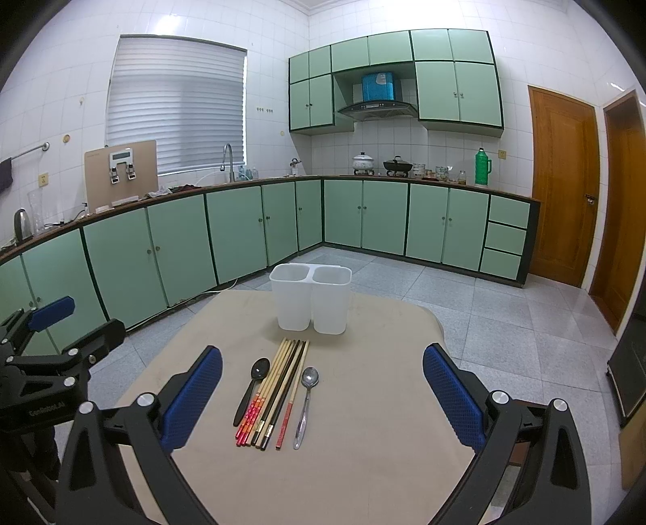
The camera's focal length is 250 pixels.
From the camera's point of view, which is nearer: the black spoon seen at (260, 368) or the white two-compartment utensil holder seen at (311, 298)?
The black spoon
From the camera's point of view, which is nearer: the spot at pixel (195, 298) or the metal spoon seen at (306, 398)?
The metal spoon seen at (306, 398)
From the camera's point of view, which is nearer: the beige table seen at (363, 444) or the spot at pixel (318, 166)?
The beige table seen at (363, 444)
From the camera's point of view, which is nearer: the spot at pixel (113, 275) or the spot at pixel (309, 190)?
The spot at pixel (113, 275)
From the camera's point of view, which is nearer: the spot at pixel (181, 228) or the spot at pixel (316, 246)?
The spot at pixel (181, 228)
